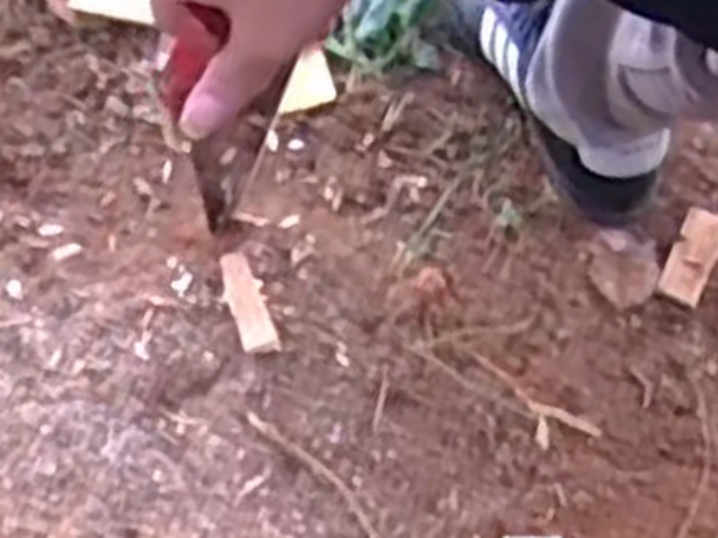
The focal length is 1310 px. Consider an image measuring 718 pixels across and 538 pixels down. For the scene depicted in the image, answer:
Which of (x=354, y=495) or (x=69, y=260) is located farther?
(x=69, y=260)

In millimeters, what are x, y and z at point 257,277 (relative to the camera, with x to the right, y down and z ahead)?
(-65, 5, 846)

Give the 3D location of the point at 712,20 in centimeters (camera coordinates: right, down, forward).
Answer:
(11.2, -7.9, 40.7)

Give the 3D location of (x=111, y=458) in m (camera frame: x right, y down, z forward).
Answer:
(-0.144, 0.110, 0.774)

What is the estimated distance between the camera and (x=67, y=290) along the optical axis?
2.806ft

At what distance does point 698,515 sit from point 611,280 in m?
0.17

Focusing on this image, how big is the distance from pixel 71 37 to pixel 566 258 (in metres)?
0.46

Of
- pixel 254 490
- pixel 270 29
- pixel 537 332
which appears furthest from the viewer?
pixel 537 332

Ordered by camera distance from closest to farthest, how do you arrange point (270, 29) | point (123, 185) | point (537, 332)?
point (270, 29), point (537, 332), point (123, 185)

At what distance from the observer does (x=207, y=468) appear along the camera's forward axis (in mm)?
773

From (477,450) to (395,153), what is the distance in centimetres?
25.0

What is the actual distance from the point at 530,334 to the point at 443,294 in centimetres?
6.5

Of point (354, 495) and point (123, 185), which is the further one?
point (123, 185)

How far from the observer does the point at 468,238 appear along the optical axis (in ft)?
2.94

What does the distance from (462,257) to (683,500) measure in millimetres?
214

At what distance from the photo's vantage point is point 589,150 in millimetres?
863

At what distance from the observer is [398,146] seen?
37.39 inches

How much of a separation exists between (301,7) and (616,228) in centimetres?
52.3

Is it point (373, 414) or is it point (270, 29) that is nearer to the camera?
point (270, 29)

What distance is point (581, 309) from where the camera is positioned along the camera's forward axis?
88.0 centimetres

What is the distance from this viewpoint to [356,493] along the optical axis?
77.0cm

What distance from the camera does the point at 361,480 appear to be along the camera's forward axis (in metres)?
0.77

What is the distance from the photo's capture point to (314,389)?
2.620ft
